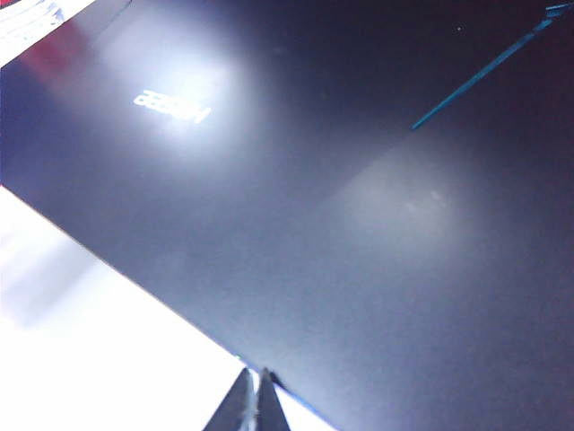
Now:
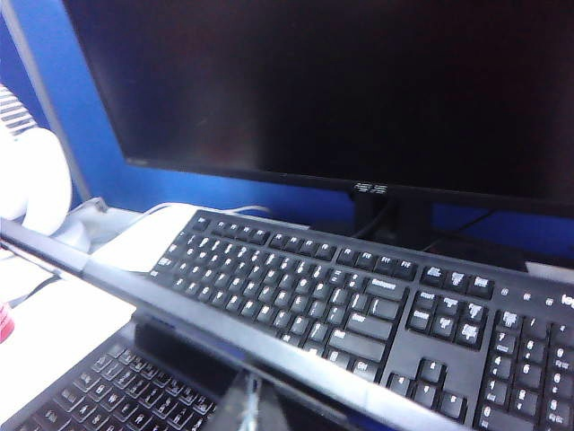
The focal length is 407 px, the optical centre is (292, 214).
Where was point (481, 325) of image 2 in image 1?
out of view
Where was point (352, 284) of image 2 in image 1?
out of view
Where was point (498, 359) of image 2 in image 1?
out of view
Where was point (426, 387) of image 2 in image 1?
out of view
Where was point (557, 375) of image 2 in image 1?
out of view
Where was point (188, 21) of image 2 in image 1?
out of view
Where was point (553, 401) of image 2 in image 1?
out of view
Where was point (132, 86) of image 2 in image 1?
out of view
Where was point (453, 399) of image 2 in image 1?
out of view
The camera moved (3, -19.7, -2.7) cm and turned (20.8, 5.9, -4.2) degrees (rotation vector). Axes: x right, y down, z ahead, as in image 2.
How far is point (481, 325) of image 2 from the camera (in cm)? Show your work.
Same point in image 1: out of view, so can't triangulate
Estimated depth ≈ 32.5 cm
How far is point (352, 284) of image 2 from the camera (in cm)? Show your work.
Same point in image 1: out of view, so can't triangulate
Estimated depth ≈ 38.2 cm
